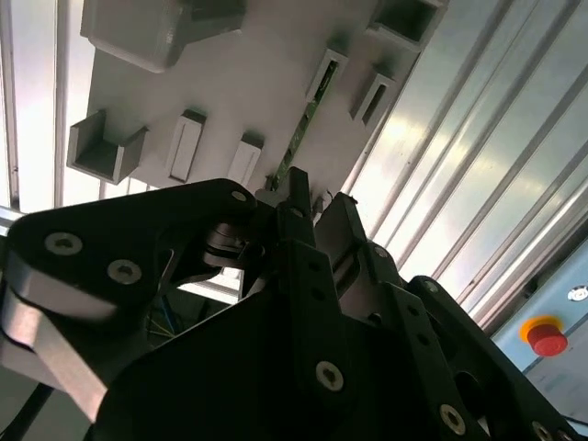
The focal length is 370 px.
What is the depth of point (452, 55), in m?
0.251
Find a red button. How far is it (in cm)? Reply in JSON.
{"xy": [548, 342], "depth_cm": 31.9}
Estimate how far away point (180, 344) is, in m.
0.067
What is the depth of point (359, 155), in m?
0.286
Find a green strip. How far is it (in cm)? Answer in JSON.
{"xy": [309, 112], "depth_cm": 26.7}
